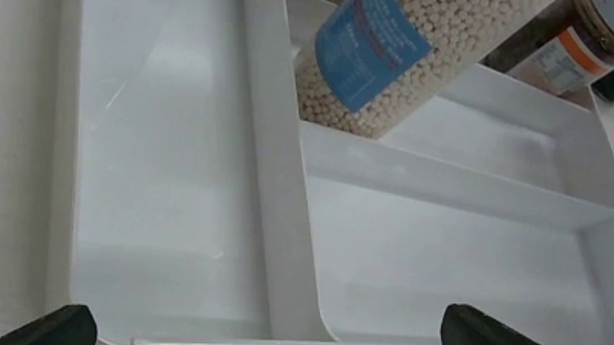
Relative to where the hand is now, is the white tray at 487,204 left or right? right
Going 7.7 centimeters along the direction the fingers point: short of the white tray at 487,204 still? yes
